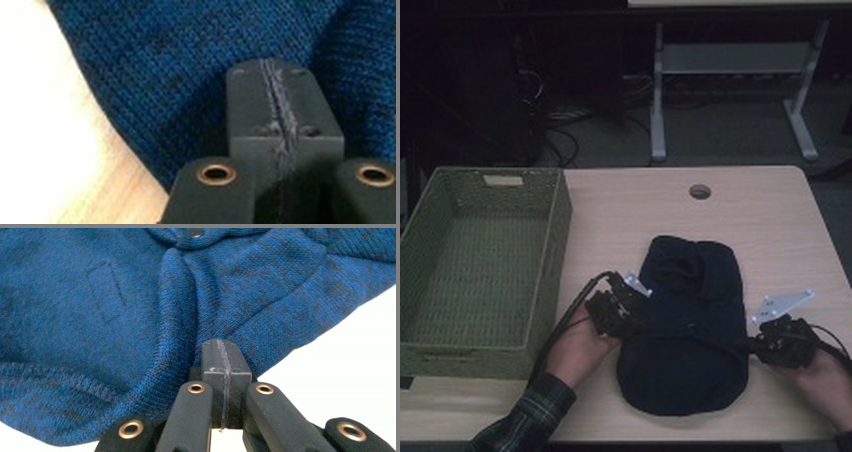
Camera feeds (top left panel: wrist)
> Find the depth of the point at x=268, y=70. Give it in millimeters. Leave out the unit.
95
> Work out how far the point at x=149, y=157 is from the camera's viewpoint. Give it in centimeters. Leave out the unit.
9.3
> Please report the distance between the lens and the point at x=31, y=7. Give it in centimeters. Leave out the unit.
10.7
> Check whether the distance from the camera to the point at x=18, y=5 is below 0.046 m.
No
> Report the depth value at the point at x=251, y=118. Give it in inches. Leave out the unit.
3.2
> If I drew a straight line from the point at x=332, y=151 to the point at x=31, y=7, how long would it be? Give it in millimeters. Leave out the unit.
73
